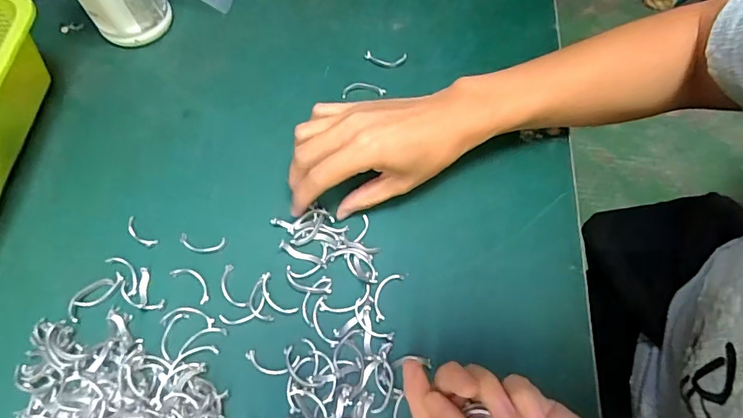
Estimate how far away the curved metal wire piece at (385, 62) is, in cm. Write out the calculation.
Edges: (364, 59), (406, 62)
Real span: about 3.8 cm
Apparent span = sqrt((406 - 364)^2 + (62 - 59)^2) = 42 px
Focal length: about 460 px
Distance from the camera = focal length * real span / apparent span = 460 * 3.8 / 42 = 41.6 cm
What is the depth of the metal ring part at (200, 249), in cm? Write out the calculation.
Edges: (180, 240), (226, 245)
Real span: about 3.4 cm
Apparent span = sqrt((226 - 180)^2 + (245 - 240)^2) = 46 px
Distance from the camera = focal length * real span / apparent span = 460 * 3.4 / 46 = 34.0 cm
